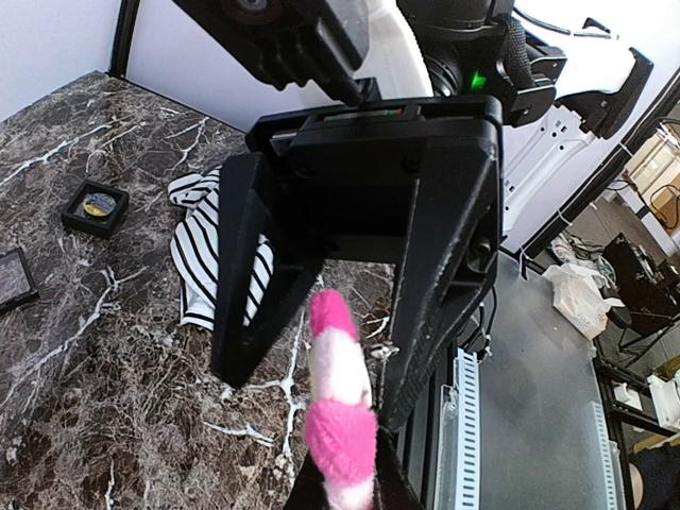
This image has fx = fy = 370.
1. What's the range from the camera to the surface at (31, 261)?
31 centimetres
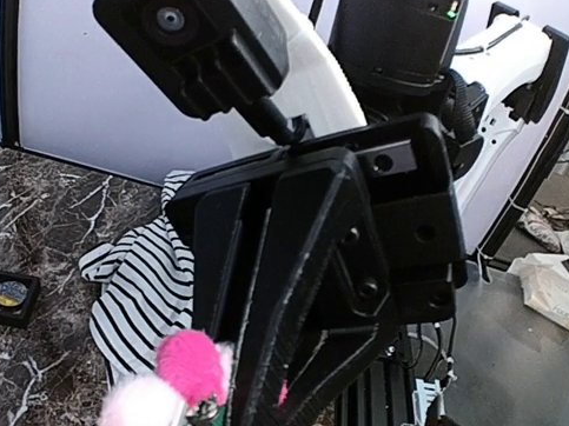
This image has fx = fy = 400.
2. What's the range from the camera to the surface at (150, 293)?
45 centimetres
